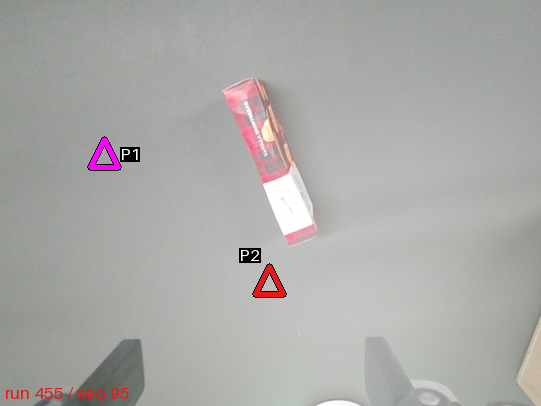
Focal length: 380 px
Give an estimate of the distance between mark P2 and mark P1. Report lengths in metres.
Somewhere around 0.326 m.
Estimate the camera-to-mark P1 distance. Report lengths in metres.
Mark P1 sits about 0.588 m away.
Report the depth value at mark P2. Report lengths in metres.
I'd estimate 0.625 m.
